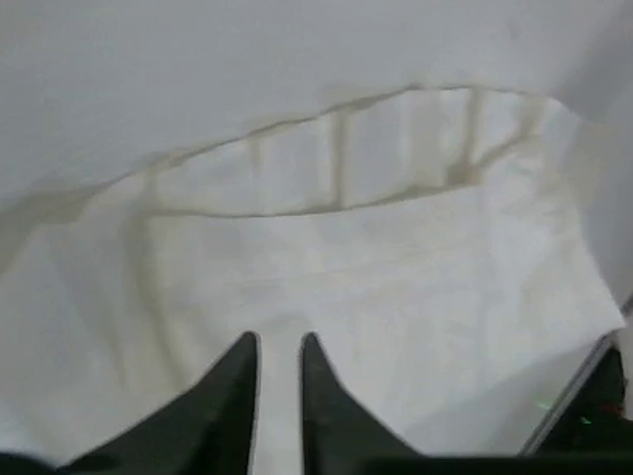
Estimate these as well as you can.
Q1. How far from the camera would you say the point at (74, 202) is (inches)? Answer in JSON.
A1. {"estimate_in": 10.1}

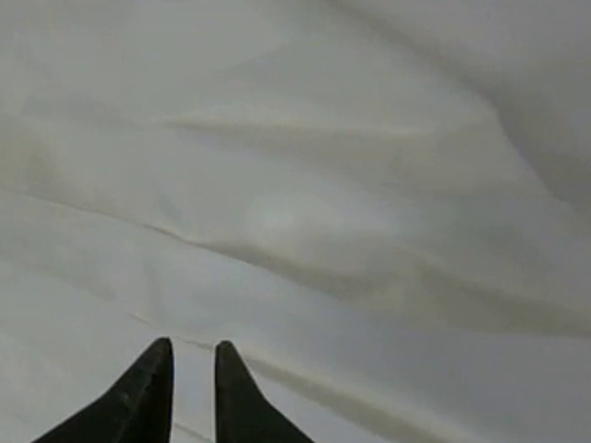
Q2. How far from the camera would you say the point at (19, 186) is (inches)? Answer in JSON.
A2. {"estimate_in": 11.3}

